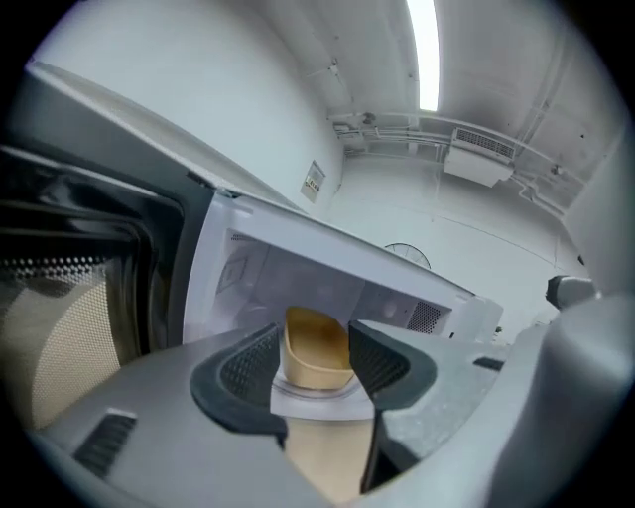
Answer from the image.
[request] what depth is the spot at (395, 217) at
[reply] about 2.380 m
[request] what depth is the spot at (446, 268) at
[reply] about 1.883 m
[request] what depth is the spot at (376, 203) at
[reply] about 2.568 m
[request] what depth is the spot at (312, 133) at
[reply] about 1.907 m
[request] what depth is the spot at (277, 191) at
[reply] about 1.881 m
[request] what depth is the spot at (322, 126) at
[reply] about 2.015 m
